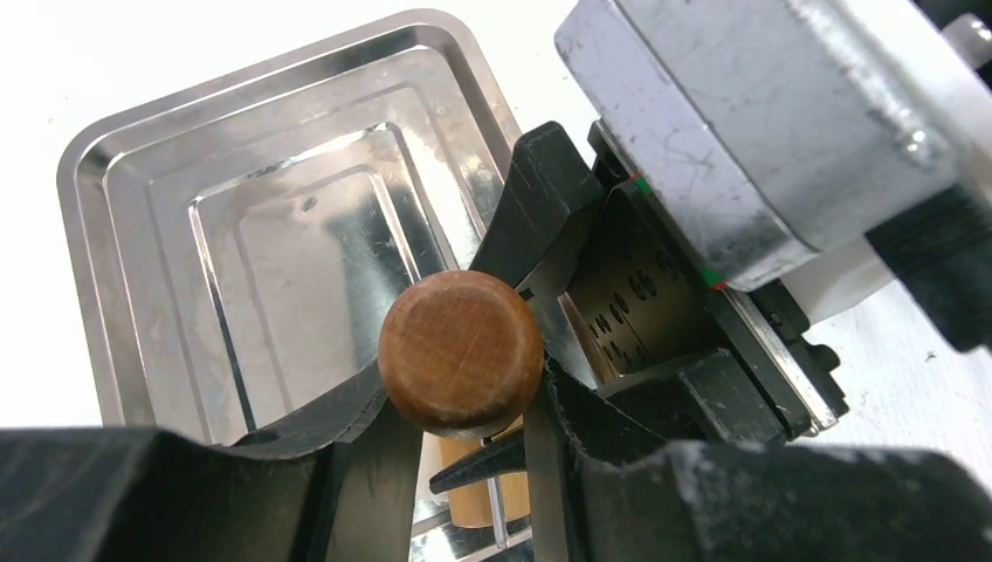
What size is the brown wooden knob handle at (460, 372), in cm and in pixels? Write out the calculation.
True size ≈ 2.8 cm
Edges: (460, 272), (460, 437)
Size in the image = 437 - 272 = 165 px
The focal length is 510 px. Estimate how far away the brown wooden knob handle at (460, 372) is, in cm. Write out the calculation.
Distance from the camera = focal length × true size / size in the image = 510 × 2.8 / 165 = 8.7 cm
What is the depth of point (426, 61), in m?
0.32
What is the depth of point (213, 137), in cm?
30.4
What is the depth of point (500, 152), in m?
0.29
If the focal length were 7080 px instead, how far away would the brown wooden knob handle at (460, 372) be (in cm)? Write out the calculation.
Distance from the camera = focal length × true size / size in the image = 7080 × 2.8 / 165 = 120.1 cm
